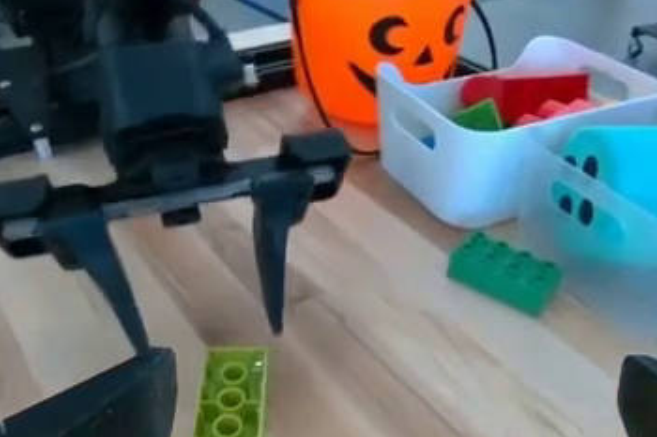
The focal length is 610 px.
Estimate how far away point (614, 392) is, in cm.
33.1
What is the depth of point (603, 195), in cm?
34.2
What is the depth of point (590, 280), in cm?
37.6
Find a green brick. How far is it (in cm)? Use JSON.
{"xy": [500, 271], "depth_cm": 37.9}
